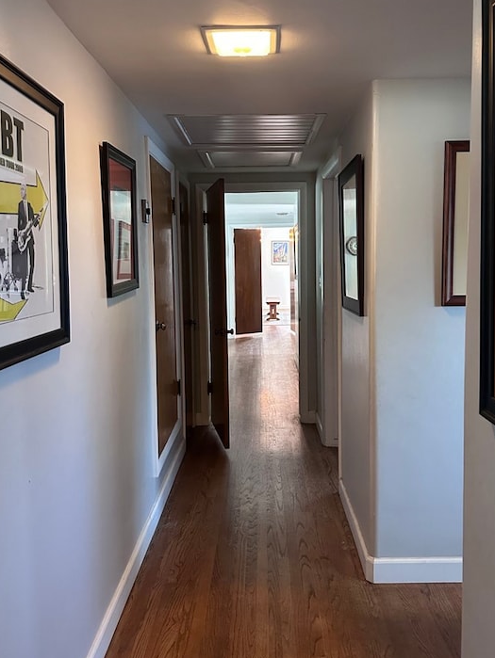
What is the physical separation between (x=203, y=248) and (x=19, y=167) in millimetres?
3175

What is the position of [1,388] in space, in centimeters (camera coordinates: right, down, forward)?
(-54, 13, 122)

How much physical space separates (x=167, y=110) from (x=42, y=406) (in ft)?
5.34

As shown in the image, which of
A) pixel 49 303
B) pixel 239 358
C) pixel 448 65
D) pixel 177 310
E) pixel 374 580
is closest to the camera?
pixel 49 303

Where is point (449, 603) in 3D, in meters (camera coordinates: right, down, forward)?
(0.83, 1.12, 2.24)

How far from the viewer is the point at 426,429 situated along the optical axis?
7.57 ft

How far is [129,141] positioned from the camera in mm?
2412

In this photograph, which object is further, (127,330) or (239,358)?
(239,358)

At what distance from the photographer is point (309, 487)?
132 inches

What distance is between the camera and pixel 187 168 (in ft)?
13.4

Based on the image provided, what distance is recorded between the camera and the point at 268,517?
3005 mm

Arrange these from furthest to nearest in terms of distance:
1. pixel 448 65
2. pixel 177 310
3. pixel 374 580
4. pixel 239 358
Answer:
pixel 239 358, pixel 177 310, pixel 374 580, pixel 448 65

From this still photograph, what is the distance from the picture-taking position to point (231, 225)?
31.4 ft

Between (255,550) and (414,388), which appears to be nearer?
(414,388)

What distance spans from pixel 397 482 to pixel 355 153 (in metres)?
1.52

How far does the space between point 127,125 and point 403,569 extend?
2285mm

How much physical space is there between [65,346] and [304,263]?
3021 millimetres

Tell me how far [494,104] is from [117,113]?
63.9 inches

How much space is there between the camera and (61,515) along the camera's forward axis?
1.60 metres

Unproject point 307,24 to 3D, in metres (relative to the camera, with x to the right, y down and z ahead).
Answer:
(0.18, -0.92, 1.59)

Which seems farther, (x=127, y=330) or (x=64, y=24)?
(x=127, y=330)

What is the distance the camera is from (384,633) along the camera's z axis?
81.6 inches

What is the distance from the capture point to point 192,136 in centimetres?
299
